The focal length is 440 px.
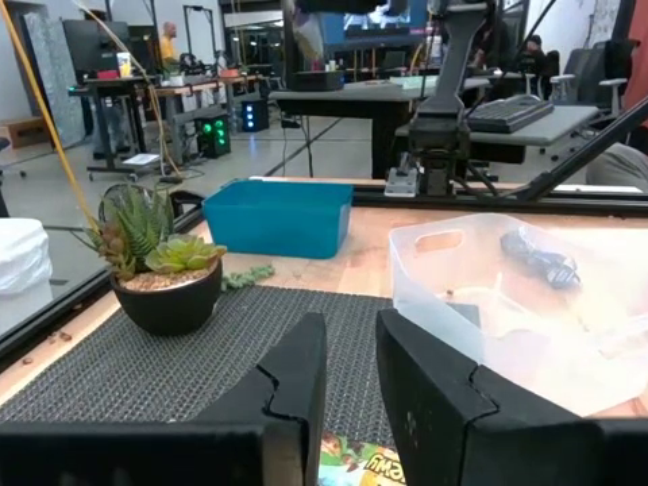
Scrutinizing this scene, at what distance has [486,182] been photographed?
0.726 meters

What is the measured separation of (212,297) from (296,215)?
0.169m

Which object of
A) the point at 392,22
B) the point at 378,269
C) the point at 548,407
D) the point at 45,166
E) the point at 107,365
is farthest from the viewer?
the point at 45,166

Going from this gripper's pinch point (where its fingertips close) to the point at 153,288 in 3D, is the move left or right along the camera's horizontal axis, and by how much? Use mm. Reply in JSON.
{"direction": "left", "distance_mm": 152}

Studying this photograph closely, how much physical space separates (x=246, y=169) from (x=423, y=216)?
3.492 metres

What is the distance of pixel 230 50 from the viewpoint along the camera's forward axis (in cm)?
452.8

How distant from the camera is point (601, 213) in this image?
2.234 feet

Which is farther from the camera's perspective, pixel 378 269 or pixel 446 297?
pixel 378 269

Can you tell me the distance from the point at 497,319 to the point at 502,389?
387 mm

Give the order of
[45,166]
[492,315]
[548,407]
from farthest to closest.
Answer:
[45,166] > [492,315] > [548,407]

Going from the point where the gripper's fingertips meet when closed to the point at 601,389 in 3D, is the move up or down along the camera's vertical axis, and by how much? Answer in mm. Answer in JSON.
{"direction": "down", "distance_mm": 81}

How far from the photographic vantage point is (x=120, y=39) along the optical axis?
3844 millimetres

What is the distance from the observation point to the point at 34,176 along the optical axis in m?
4.213

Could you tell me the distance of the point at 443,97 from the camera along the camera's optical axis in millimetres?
689

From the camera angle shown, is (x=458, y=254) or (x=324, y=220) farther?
(x=324, y=220)

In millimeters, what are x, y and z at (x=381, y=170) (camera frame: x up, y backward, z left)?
(201, -1229, -159)

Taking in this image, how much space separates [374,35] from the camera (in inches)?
50.49

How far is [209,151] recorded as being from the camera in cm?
450.1

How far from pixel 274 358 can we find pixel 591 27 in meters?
5.221

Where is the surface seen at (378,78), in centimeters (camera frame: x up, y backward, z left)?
(50.7, -136.4, -16.8)

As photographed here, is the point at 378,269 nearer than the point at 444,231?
No

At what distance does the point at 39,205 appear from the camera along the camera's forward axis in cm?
339.8

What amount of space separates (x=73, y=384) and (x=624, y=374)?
410 mm

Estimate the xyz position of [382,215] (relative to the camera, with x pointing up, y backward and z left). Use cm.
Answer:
(4.4, -70.0, -9.3)

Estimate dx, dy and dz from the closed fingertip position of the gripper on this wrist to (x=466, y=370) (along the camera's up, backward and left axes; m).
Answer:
(-0.001, 0.037, -0.018)

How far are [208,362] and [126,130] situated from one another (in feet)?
14.445

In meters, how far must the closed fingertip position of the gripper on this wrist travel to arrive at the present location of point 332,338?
0.296
